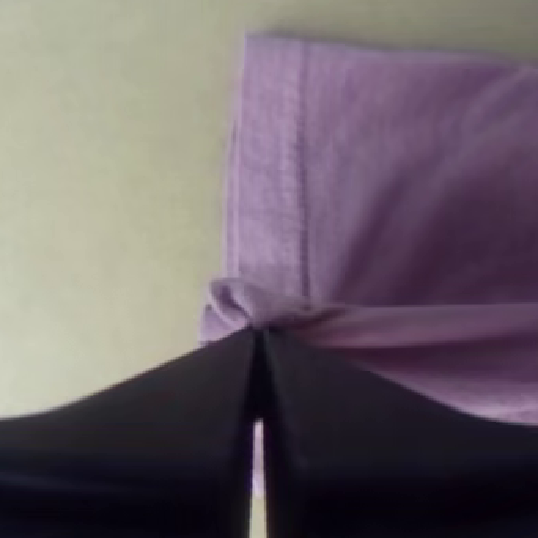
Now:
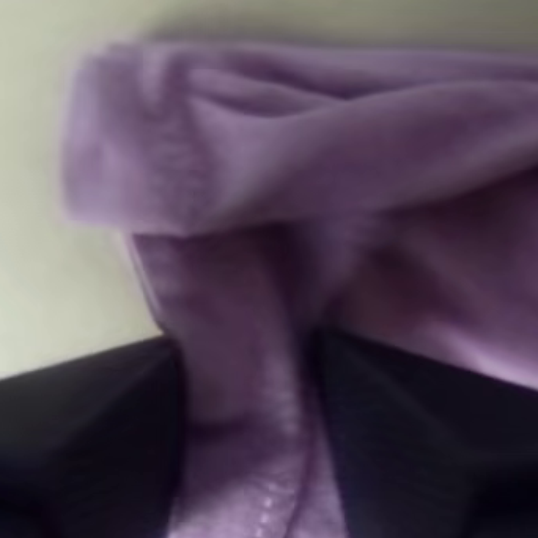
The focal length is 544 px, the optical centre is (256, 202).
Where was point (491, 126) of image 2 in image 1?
[463, 102]
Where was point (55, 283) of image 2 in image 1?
[218, 175]
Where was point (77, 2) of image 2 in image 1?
[227, 28]
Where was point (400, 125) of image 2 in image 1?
[412, 97]
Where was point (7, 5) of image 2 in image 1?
[182, 25]
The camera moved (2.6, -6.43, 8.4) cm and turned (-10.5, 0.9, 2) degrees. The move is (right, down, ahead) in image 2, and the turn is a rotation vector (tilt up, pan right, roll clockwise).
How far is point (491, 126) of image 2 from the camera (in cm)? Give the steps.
In image 1: (463, 102)
Lens distortion: too large to triangulate
Depth: about 11.5 cm
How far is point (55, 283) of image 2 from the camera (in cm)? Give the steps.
In image 1: (218, 175)
Lens distortion: too large to triangulate
Depth: about 11.4 cm
